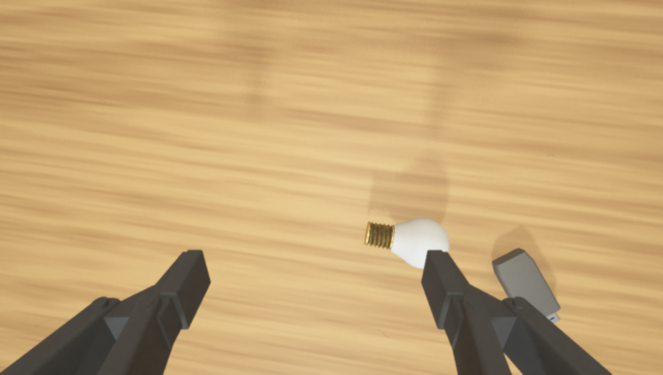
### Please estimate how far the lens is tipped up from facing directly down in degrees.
5°.

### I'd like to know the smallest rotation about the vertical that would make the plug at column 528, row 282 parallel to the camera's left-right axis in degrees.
60°.

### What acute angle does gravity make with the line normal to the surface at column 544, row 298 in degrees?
0°.

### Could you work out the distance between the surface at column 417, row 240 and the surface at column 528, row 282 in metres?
0.070 m.

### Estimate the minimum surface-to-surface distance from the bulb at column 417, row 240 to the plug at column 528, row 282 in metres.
0.031 m.

